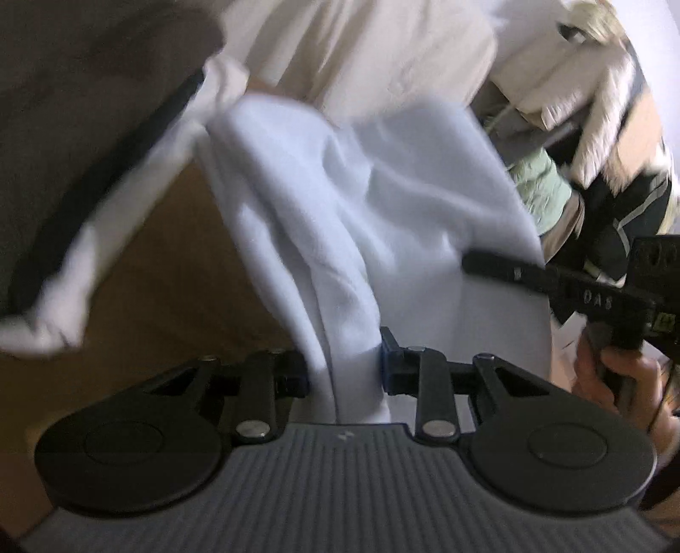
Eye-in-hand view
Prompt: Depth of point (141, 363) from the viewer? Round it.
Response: 13 cm

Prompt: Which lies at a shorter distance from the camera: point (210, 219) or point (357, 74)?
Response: Point (210, 219)

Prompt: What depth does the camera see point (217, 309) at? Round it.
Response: 18 cm

